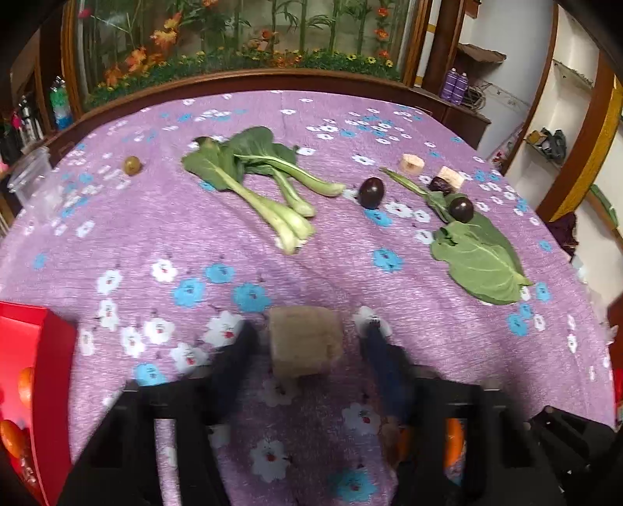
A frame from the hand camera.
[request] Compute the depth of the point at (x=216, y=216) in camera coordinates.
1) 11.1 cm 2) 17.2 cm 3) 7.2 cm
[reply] 2) 17.2 cm
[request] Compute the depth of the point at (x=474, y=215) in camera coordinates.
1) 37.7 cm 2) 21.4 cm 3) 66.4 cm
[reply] 2) 21.4 cm
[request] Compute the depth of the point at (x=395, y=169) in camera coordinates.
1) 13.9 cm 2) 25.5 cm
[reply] 2) 25.5 cm
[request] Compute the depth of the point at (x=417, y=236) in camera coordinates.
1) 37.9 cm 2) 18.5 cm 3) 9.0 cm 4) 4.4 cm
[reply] 2) 18.5 cm
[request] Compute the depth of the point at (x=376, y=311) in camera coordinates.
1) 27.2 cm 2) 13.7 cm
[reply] 2) 13.7 cm
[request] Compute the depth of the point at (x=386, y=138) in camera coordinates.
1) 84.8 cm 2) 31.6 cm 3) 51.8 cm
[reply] 2) 31.6 cm
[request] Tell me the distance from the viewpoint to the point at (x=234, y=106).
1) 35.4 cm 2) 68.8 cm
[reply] 1) 35.4 cm
